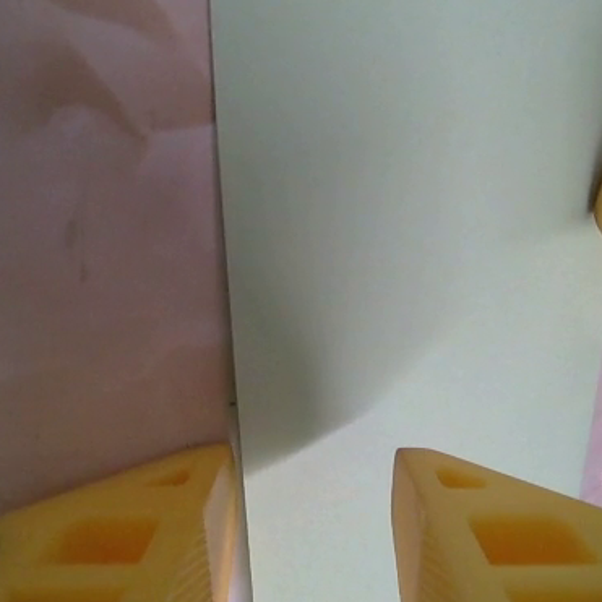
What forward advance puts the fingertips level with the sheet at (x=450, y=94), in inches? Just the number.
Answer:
1.0
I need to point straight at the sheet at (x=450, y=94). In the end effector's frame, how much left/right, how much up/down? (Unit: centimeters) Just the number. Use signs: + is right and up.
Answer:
[2.0, 5.0]
